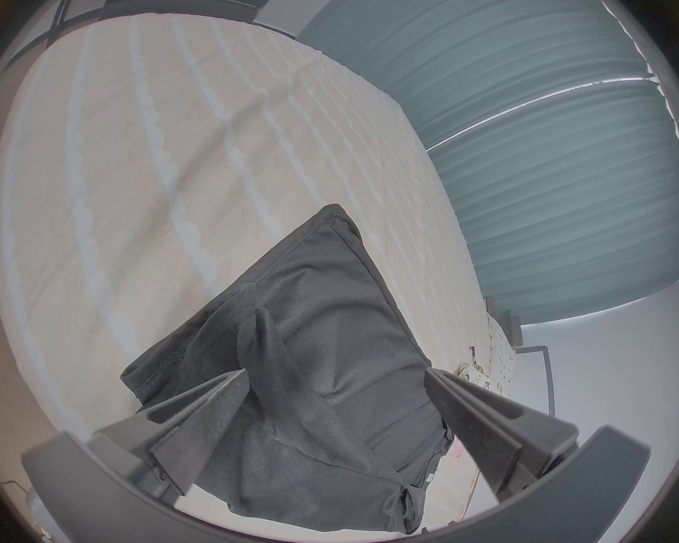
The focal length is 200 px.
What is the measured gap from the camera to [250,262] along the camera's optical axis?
161 millimetres

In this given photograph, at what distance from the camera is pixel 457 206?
1308 millimetres

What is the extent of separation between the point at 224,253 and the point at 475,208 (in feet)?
5.298

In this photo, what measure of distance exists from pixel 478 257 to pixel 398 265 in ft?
4.823

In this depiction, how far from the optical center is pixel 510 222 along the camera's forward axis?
44.76 inches

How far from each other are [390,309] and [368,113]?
0.561 m

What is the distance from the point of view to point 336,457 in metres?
0.151

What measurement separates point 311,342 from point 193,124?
0.247 metres

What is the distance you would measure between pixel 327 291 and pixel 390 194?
0.300m

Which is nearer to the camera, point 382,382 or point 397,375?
point 382,382

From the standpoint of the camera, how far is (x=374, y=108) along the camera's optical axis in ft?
1.778

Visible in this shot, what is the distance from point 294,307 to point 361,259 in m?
0.115

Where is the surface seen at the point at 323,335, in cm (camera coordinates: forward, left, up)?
(18.4, 1.6, -6.2)

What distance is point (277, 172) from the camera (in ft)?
0.668

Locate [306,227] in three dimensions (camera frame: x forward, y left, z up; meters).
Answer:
(0.206, 0.035, 0.047)

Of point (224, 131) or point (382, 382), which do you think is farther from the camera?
point (382, 382)

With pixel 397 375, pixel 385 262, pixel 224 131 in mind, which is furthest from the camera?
pixel 385 262

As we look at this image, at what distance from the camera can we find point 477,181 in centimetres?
114.7

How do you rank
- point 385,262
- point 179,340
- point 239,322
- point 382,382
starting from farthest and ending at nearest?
1. point 385,262
2. point 382,382
3. point 239,322
4. point 179,340

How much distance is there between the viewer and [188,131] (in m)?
0.134

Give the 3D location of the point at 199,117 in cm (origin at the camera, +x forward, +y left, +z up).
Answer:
(14.4, 14.4, 16.2)

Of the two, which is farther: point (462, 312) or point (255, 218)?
point (462, 312)

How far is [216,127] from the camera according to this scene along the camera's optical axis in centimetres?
15.4
